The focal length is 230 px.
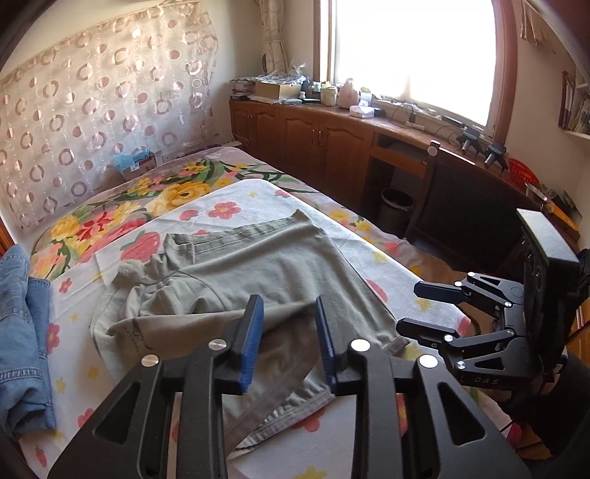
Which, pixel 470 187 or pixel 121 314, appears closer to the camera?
pixel 121 314

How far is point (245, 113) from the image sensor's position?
1.853m

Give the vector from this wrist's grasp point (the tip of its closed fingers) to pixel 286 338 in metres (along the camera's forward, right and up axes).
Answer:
(0.090, -0.003, -0.057)

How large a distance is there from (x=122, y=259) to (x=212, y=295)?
199 mm

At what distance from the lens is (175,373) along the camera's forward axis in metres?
0.062

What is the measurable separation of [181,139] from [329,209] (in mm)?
1721

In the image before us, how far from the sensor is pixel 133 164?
1.453 m

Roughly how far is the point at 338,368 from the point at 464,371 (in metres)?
0.118

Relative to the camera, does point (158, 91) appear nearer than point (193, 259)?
No

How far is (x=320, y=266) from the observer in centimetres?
31.0

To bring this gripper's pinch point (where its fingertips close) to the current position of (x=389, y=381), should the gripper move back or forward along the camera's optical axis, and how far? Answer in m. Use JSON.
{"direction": "back", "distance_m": 0.075}

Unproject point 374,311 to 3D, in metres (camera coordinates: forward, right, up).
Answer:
(0.258, 0.104, -0.077)

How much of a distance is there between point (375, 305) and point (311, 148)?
152.0 cm

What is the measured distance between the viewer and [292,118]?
1522 millimetres

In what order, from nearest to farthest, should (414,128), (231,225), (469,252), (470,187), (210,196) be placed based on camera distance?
(231,225) < (210,196) < (470,187) < (469,252) < (414,128)

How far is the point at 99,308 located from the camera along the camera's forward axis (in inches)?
9.49

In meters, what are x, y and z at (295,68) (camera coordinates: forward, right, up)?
(1.591, 0.052, 1.621)

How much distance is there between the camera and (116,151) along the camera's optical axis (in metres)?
1.431

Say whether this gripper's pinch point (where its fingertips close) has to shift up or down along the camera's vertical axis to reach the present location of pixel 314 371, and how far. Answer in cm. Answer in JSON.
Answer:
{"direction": "down", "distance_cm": 9.0}

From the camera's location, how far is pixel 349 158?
1373 millimetres

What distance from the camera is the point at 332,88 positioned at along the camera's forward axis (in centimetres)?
143.4

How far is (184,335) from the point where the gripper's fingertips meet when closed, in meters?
0.134

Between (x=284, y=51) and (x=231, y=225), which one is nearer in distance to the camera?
(x=231, y=225)

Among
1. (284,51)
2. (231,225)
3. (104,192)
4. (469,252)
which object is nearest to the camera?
(231,225)

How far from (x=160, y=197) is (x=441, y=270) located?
1234mm

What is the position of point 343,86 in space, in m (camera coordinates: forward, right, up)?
(1.353, 0.399, 1.210)

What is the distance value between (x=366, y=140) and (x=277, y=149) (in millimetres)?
853
